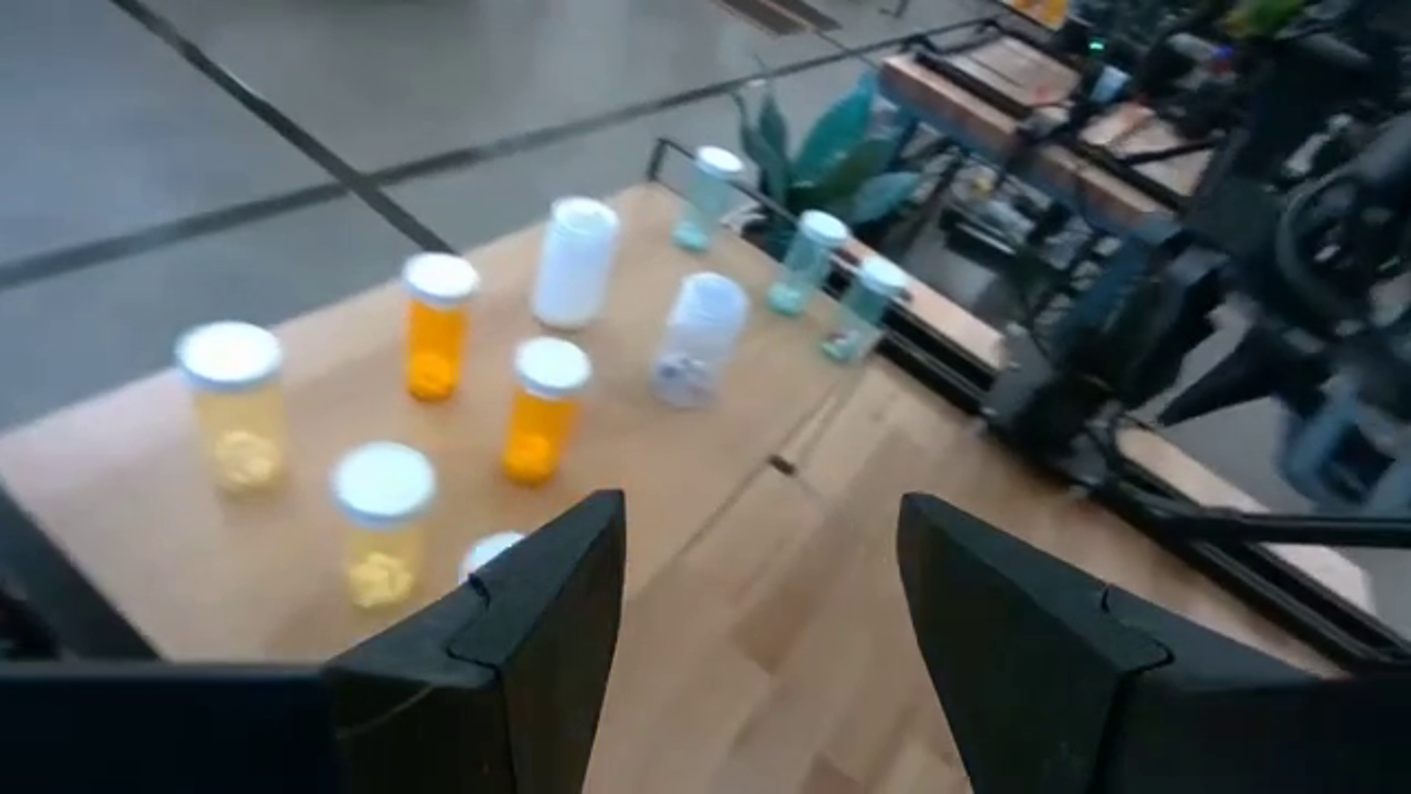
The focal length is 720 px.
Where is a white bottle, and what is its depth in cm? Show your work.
Position in the image: (580, 234)
Edge pixels: (542, 258), (609, 271)
Size in pixels = sqrt((609 - 542)**2 + (271 - 258)**2) = 68 px
Real size ~ 3.3 cm
Distance = focal length * real size / size in pixels = 720 * 3.3 / 68 = 34.9 cm
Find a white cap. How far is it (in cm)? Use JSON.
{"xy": [228, 351], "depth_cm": 21.6}
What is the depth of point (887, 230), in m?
2.493
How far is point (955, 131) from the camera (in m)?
1.583
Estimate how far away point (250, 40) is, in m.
2.368
